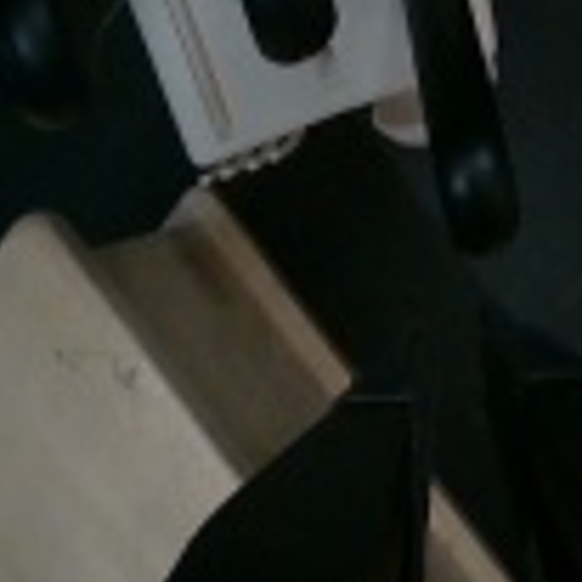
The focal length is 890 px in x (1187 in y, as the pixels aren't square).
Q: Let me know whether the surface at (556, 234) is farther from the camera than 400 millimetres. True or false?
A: False.
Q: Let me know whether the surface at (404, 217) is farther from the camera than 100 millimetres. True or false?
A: True.
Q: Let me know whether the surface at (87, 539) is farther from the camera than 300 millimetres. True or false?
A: False.
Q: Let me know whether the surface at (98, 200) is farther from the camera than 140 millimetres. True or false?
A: True.
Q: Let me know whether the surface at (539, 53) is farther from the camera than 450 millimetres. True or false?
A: False.
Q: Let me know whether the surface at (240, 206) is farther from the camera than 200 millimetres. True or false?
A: True.
